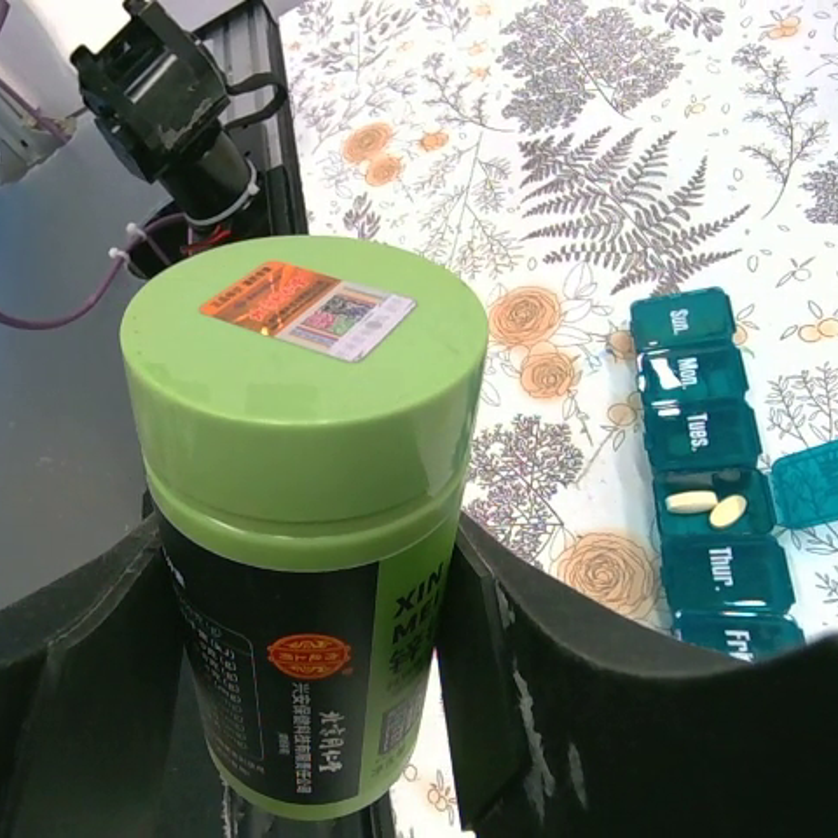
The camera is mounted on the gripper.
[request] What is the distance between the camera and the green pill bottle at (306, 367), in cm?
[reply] 8 cm from the camera.
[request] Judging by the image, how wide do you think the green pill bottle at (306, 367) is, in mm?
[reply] Close to 44 mm.
